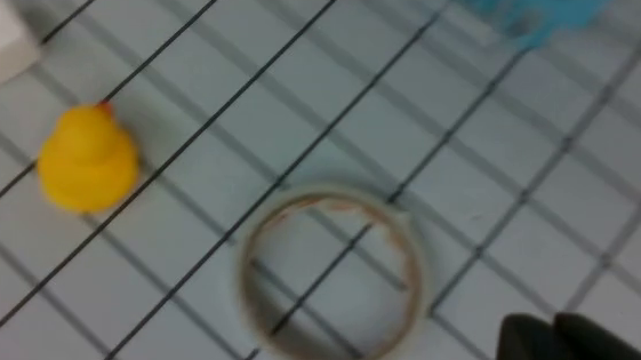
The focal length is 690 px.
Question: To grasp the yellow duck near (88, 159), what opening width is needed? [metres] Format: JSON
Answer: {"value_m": 0.051}

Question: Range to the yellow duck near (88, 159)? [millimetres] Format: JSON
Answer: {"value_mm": 336}

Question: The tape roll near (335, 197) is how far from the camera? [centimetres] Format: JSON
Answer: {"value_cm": 36.5}

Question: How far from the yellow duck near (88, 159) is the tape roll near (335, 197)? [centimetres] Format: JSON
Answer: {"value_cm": 12.8}

